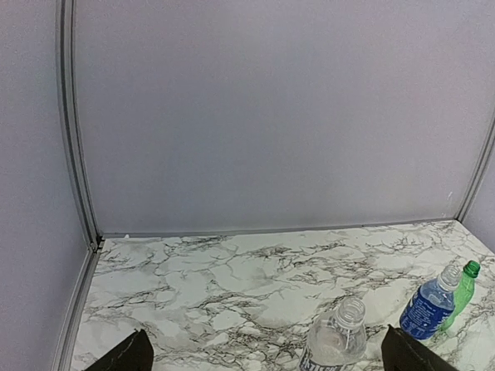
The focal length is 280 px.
- What is the separation between the fingertips and the shiny blue label at pixel x=421, y=319? (Unit: cm) A rough figure will do. Answer in a sentence.
- The straight-line distance between the gripper tips and the shiny blue label at pixel x=421, y=319 is 32 cm.
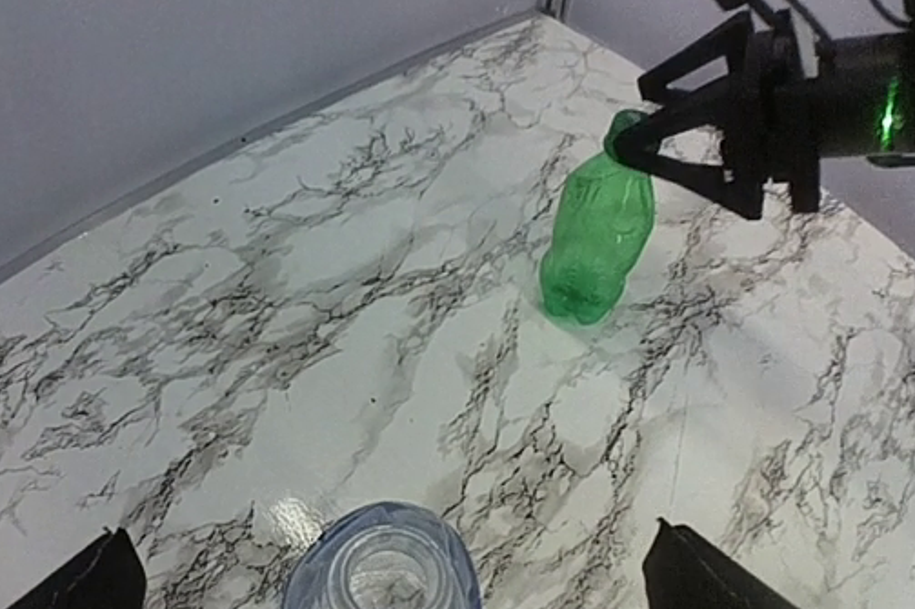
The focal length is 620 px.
- What is the separation between the fingertips and the green bottle? (Unit: cm) A rough figure will do. Answer in a sentence.
- The straight-line distance between the gripper tips and the green bottle is 29 cm.
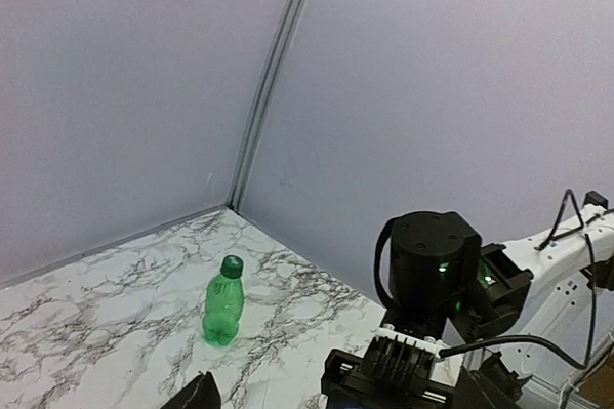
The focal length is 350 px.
- What is the separation between the fingertips and the green cap? (Unit: cm) A rough figure will do. Answer in a sentence.
- The straight-line distance between the gripper tips and the green cap is 40 cm.
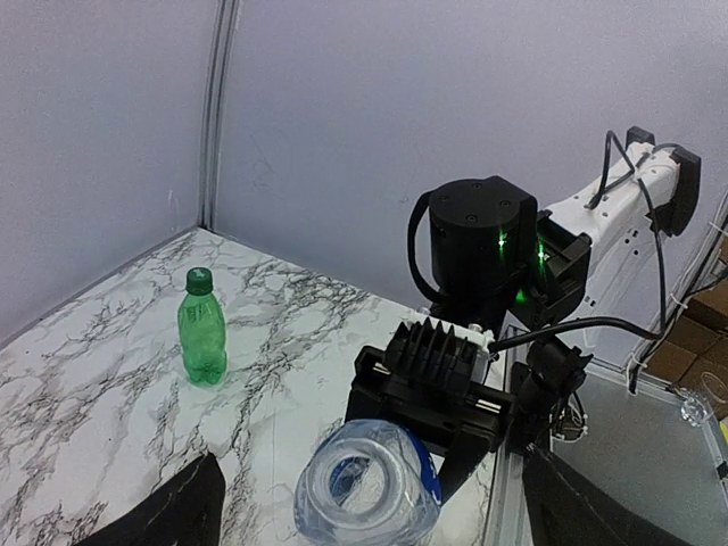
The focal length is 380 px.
- What is the separation between the fingertips and the green bottle? (Unit: cm) A rough figure will do. Answer in a sentence.
- The straight-line distance between the gripper tips and the green bottle is 37 cm.
